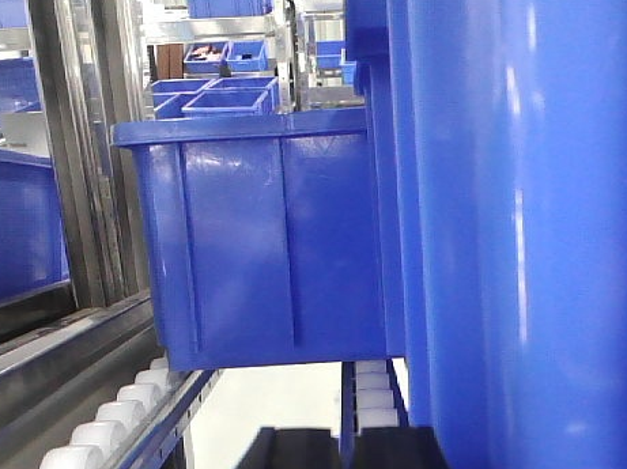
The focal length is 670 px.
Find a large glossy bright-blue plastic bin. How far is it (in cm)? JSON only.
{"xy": [260, 204], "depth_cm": 48.1}
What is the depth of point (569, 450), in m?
0.10
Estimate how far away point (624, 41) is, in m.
0.10
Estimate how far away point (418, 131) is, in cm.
13.4
